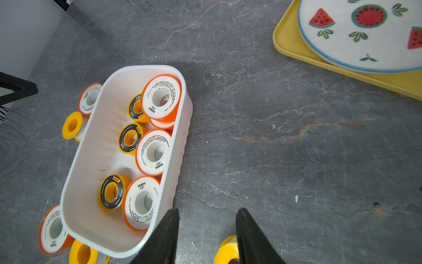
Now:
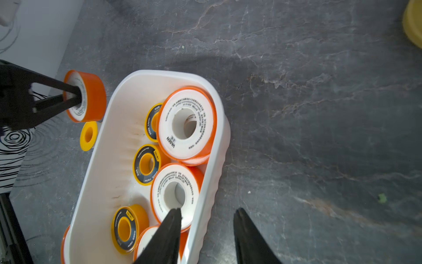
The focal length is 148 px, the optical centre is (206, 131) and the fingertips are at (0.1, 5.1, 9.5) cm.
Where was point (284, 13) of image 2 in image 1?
[220, 36]
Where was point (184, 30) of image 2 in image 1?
[157, 46]
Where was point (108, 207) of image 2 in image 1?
[95, 178]
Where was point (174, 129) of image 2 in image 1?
[154, 102]
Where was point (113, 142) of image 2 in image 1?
[102, 121]
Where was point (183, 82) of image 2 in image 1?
[159, 72]
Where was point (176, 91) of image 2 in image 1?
[154, 78]
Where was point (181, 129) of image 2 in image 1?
[158, 104]
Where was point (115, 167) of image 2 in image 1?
[103, 143]
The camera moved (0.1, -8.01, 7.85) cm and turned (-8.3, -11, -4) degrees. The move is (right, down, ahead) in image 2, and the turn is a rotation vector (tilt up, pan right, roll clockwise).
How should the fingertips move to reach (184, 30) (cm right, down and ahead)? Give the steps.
Same point in image 1: (157, 46)
Lens distortion: small, but non-square pixels can throw off triangulation
Depth by eye ≈ 24.9 cm
Right of the camera ≈ -3.7 cm
Down from the camera ≈ -15.9 cm
From the fingertips = (right, down, depth) - fingertips = (-3.7, -15.9, 24.9) - (0.1, 5.1, 9.5) = (-3.8, -21.0, 15.4) cm
Between the fingers? no
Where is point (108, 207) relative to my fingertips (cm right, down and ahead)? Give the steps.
Same point in image 1: (95, 178)
Lens distortion: small
With the camera's turn undone = (95, 178) rotated by (8.3, 11, 4) degrees = (135, 146)
Parallax in y = 146 - 207 = -61 px
Pixels from centre = 146 - 131 = 15 px
Depth = (focal length * move down - pixels from centre * move ahead) / parallax = (148 * (-8.01) - 15 * 7.85) / (-61) = (-1185.48 - 117.75) / (-61) = -1303.23 / (-61) = 21.4 cm
Right of the camera ≈ -14.1 cm
Down from the camera ≈ 10.3 cm
From the fingertips = (right, down, depth) - fingertips = (-14.1, 10.3, 21.4) - (0.1, 5.1, 9.5) = (-14.2, 5.2, 11.9) cm
Between the fingers? no
